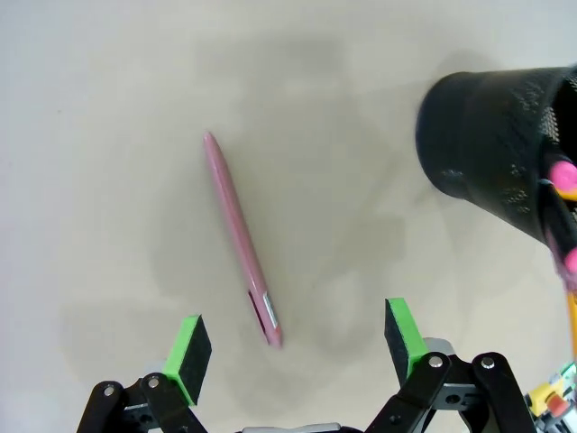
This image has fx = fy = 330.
Q1. What distance separates pixel 52,304 from the camera?
(1) 19.4 cm
(2) 2.3 cm
(3) 4.6 cm
(4) 9.5 cm
A1. 1

Q2. Which has the larger depth value, the slim reddish-pink pen at 239,238 or pixel 508,97?
(1) the slim reddish-pink pen at 239,238
(2) pixel 508,97
A2. 1

Q3. Work out which of pixel 298,328 and pixel 393,148 is closer to the camera.
(1) pixel 298,328
(2) pixel 393,148
A3. 2

Q4. What's the length of the vector from the slim reddish-pink pen at 239,238 to pixel 298,328?
(1) 7.7 cm
(2) 37.1 cm
(3) 13.0 cm
(4) 22.0 cm
A4. 1

Q5. Checking: how far is pixel 381,301 from my camera right now?
(1) 93.0 cm
(2) 194.3 cm
(3) 21.3 cm
(4) 44.5 cm
A5. 3

Q6. the depth at pixel 545,105?
(1) 8.3 cm
(2) 12.0 cm
A6. 1

Q7. Please determine how far apart pixel 508,97 and pixel 52,304 are.
(1) 51.5 cm
(2) 30.1 cm
A7. 2

